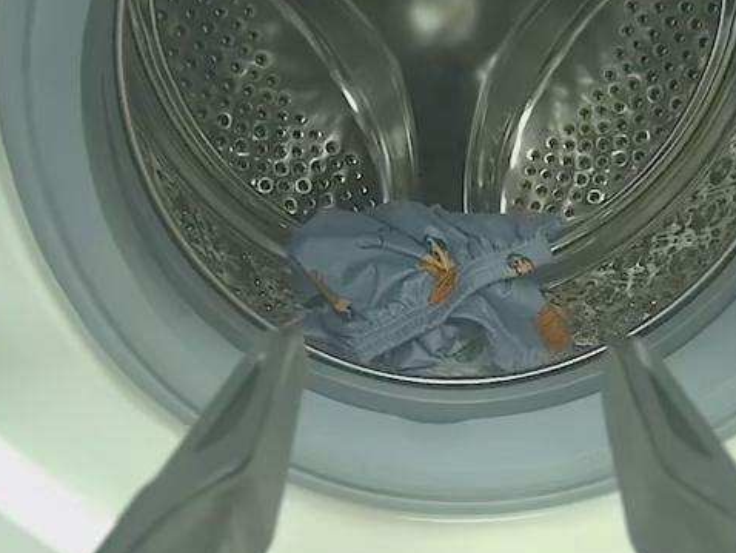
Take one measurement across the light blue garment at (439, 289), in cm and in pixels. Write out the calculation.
Real size ≈ 14.6 cm
Edges: (302, 289), (541, 289)
Size in the image = 541 − 302 = 239 px
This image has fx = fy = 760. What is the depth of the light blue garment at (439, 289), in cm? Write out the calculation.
Depth = focal length × real size / size in the image = 760 × 14.6 / 239 = 46.4 cm
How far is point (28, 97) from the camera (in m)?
0.24
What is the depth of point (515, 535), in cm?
37.4
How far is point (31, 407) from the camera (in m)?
0.31
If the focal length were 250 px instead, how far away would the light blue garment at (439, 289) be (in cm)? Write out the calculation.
Depth = focal length × real size / size in the image = 250 × 14.6 / 239 = 15.3 cm
